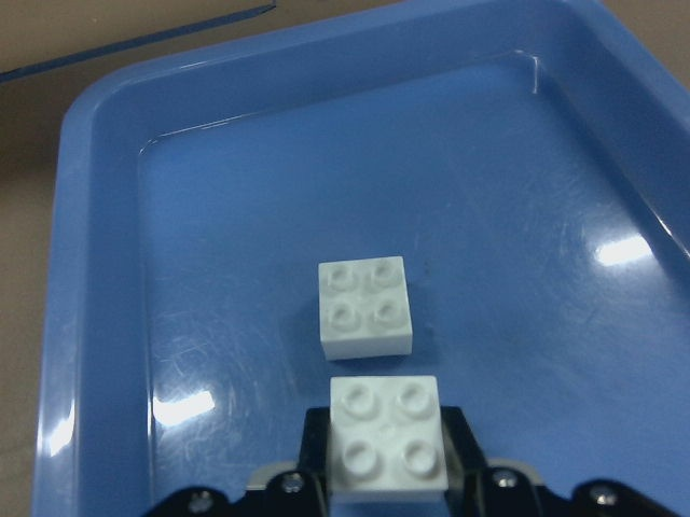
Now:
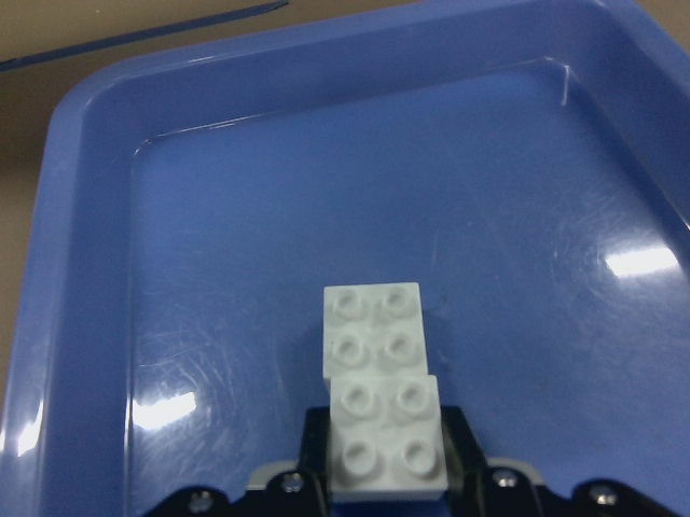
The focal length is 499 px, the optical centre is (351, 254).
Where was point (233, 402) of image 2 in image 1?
[242, 369]
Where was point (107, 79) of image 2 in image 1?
[112, 84]
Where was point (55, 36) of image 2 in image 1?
[57, 45]
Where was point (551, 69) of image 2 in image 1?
[521, 61]
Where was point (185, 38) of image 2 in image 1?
[181, 43]
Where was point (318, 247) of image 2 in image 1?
[313, 231]
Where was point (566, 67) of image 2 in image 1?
[535, 58]
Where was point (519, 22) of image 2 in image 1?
[490, 18]
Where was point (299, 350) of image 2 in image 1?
[299, 322]
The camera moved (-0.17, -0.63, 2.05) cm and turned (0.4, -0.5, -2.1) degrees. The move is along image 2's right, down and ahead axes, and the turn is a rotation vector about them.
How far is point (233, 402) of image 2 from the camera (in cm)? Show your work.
Match in image 1: (242, 369)
Lens distortion: small
With the camera's turn undone = (242, 369) rotated by (-0.4, 0.5, 2.1) degrees = (242, 368)
Parallax in y = 368 - 402 = -34 px
Pixels from centre = 368 - 254 = 114 px
Depth = (focal length * move down - pixels from centre * move ahead) / parallax = (499 * (-0.63) - 114 * 2.05) / (-34) = (-314.37 - 233.7) / (-34) = -548.07 / (-34) = 16.1 cm
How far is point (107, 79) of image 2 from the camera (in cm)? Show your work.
Match in image 1: (112, 84)
Lens distortion: small
With the camera's turn undone = (112, 84) rotated by (-0.4, 0.5, 2.1) degrees = (124, 80)
Parallax in x = 124 - 107 = 17 px
Pixels from centre = 124 - 351 = -227 px
Depth = (focal length * move right - pixels from centre * move ahead) / parallax = (499 * (-0.17) - (-227) * 2.05) / 17 = (-84.83 - (-465.35)) / 17 = 380.52 / 17 = 22.4 cm
